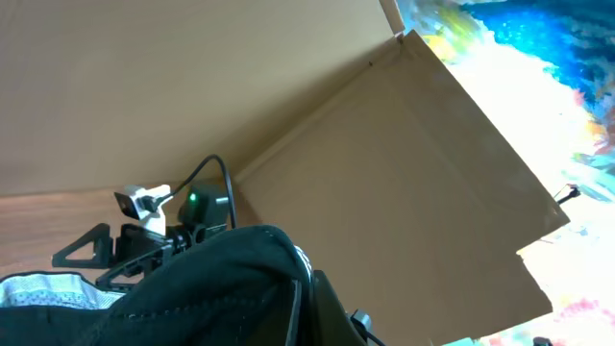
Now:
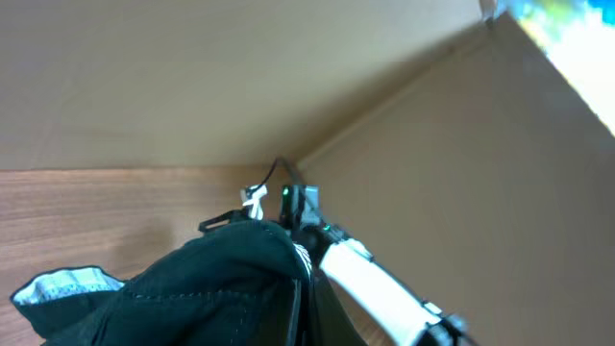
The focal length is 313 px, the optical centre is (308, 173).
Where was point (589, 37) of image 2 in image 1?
[487, 52]
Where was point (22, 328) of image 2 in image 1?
out of view
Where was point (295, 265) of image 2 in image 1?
on the gripper
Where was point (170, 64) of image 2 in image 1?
[80, 83]
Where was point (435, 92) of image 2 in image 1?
[359, 103]
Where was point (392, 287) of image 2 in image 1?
hidden
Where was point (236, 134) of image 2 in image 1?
[164, 150]
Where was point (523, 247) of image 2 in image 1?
[442, 240]
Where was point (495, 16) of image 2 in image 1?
[404, 33]
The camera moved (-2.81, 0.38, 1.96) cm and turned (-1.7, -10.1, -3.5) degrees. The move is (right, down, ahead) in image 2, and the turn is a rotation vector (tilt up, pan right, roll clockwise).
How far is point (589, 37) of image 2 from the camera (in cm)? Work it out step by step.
Match in image 1: (487, 52)
Lens distortion: small
With the camera's turn undone = (487, 52) rotated by (1.7, 10.1, 3.5) degrees = (581, 39)
Shift in x = 581 - 589 = -8 px, too small to triangulate
Depth ~ 170.5 cm
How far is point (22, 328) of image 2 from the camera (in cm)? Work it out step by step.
Match in image 1: out of view, so can't triangulate
Depth ~ 43.8 cm
